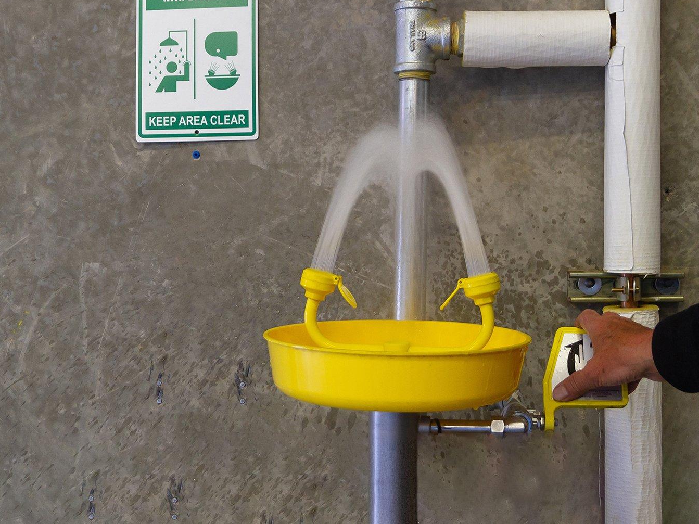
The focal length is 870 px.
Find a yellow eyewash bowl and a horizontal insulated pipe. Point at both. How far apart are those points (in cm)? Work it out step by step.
Yellow eyewash bowl: at (397, 356), depth ≈ 81.6 cm
Horizontal insulated pipe: at (536, 38), depth ≈ 105.8 cm
Offset across the image ≈ 38.6 cm
Depth offset = 105.8 - 81.6 = 24.2 cm
Total distance = √(offset across the image² + depth offset²) = √(38.6² + 24.2²) = 45.6 cm
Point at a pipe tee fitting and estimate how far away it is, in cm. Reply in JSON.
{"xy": [419, 36], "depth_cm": 106.5}
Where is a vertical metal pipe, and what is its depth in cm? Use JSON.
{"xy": [410, 206], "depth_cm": 106.6}
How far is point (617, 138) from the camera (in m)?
1.066
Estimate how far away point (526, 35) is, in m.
1.057
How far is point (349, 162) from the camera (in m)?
1.171
